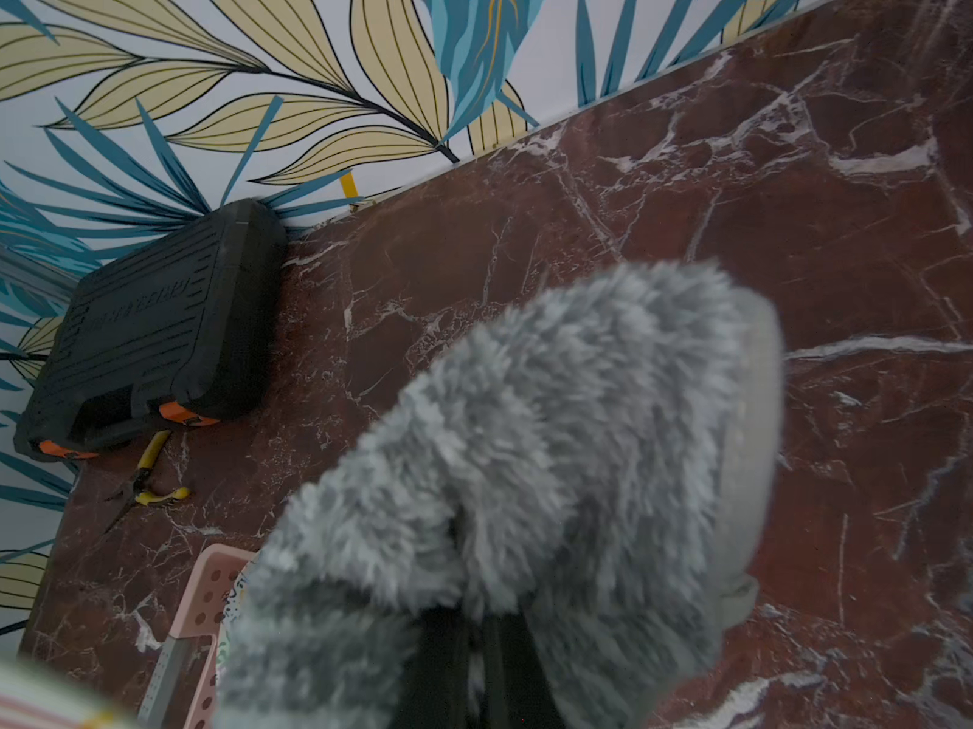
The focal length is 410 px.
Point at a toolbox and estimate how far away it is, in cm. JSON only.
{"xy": [164, 335], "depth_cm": 49.1}
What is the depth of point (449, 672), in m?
0.065
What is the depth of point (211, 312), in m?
0.470
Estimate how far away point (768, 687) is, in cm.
24.1
